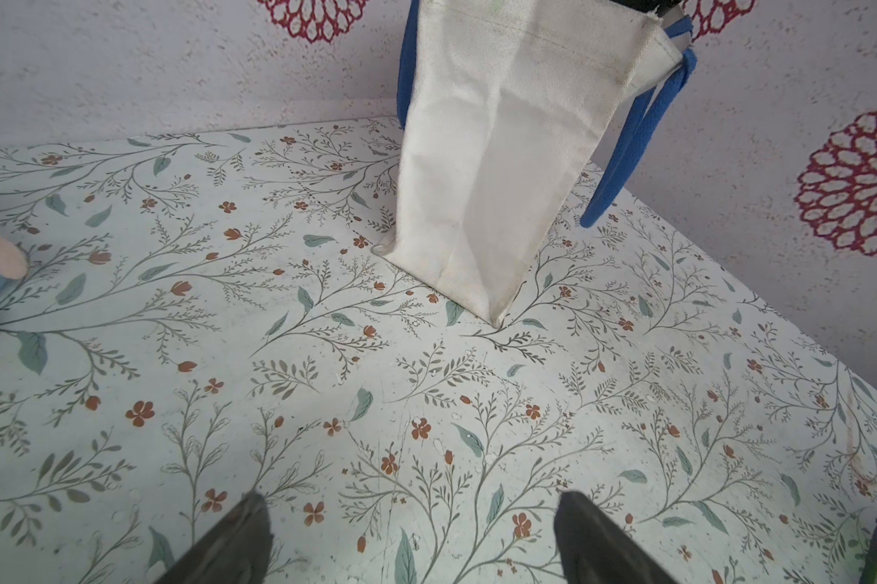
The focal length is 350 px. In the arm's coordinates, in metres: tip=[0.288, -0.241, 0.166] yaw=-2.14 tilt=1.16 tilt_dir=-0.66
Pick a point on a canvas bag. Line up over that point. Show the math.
Canvas bag: at (526, 68)
Spot straight below the gripper: (370, 570)
Error right in the image ≈ 0.060 m
Error up in the image ≈ 0.235 m
Image right, in the arm's axes = (cos(yaw), sin(yaw)) = (cos(-2.14), sin(-2.14)) = (-0.539, -0.842)
Image up, in the arm's axes = (-sin(yaw), cos(yaw)) = (0.842, -0.539)
Move = error right × image right + error up × image up = 0.060 × (-0.539, -0.842) + 0.235 × (0.842, -0.539) = (0.166, -0.177) m
New position = tip + move = (0.288, -0.241) + (0.166, -0.177) = (0.454, -0.418) m
Length of the move = √(0.166² + (-0.177)²) = 0.243 m
Already lined up (within 0.02 m)? 0.243 ≥ 0.02, so no
